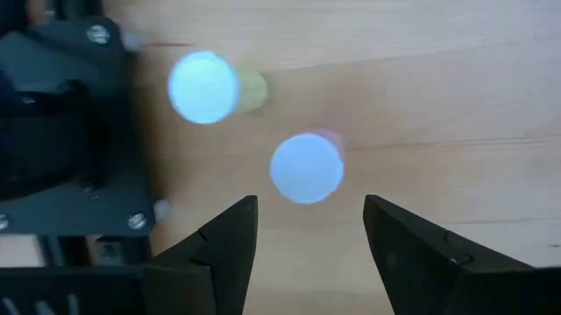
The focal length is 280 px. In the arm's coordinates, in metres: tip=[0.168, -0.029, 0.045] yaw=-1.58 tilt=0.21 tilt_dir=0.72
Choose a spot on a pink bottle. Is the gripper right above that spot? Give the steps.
Pink bottle: pixel (307, 168)
Spot straight below the gripper: (309, 209)
Error right in the picture ~ -0.001 m
Error up in the picture ~ 0.017 m
Picture right, in the arm's axes = (cos(yaw), sin(yaw)) = (cos(-1.58), sin(-1.58)) = (-0.009, -1.000)
Picture up, in the arm's axes = (-sin(yaw), cos(yaw)) = (1.000, -0.009)
Move = error right * picture right + error up * picture up = -0.001 * (-0.009, -1.000) + 0.017 * (1.000, -0.009) = (0.017, 0.001) m
New position = tip + move = (0.168, -0.029) + (0.017, 0.001) = (0.185, -0.028) m
Distance to move = sqrt(0.017**2 + 0.001**2) = 0.017 m
Lined up (within 0.02 m)? 0.017 < 0.02, so yes
